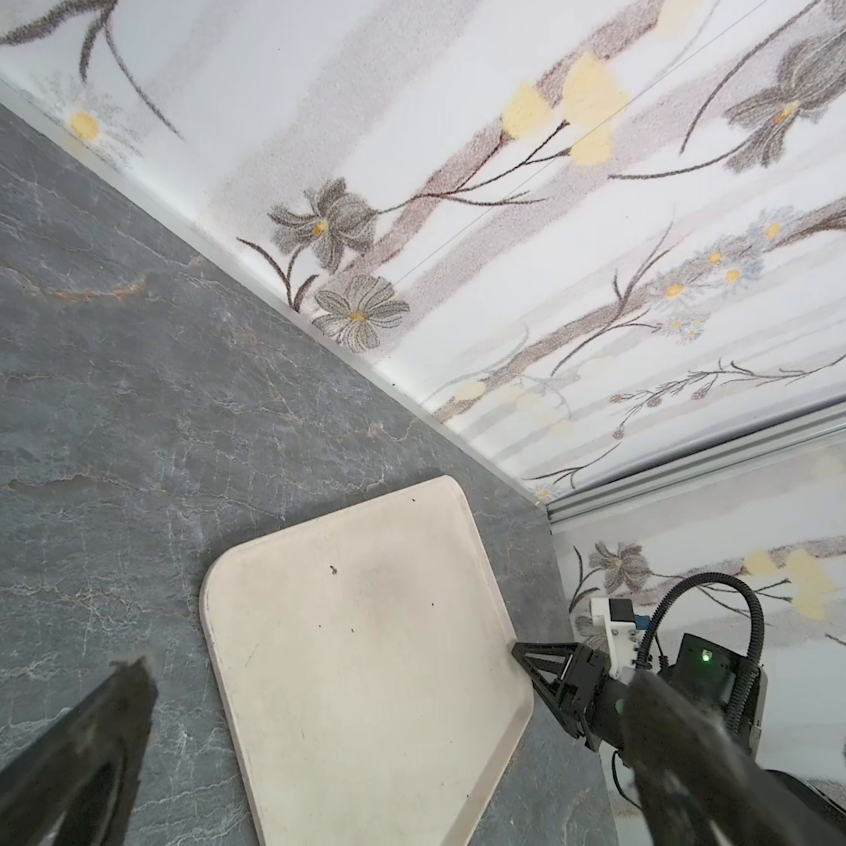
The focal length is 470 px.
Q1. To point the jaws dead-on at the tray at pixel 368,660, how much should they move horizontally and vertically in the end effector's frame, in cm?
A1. Shift 1.2 cm to the left and 25.2 cm down.

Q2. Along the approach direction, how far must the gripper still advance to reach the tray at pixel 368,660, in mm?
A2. The tray at pixel 368,660 is 202 mm ahead.

